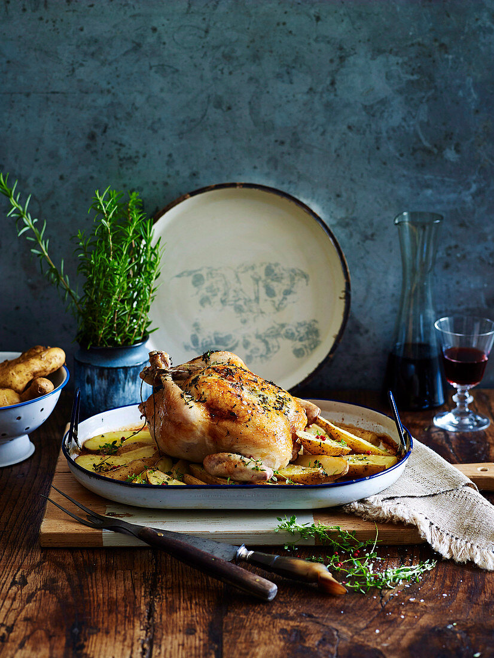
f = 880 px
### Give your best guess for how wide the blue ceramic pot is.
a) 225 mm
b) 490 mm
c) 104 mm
c)

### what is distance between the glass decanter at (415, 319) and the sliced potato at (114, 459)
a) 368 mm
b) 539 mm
b)

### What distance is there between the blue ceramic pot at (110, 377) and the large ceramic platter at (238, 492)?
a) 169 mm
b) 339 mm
b)

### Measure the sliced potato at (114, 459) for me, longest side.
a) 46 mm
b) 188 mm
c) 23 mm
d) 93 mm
d)

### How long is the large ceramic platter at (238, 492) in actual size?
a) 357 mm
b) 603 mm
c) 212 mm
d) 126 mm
a)

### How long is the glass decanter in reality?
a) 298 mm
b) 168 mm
a)

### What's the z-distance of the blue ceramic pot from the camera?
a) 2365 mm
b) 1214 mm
b)

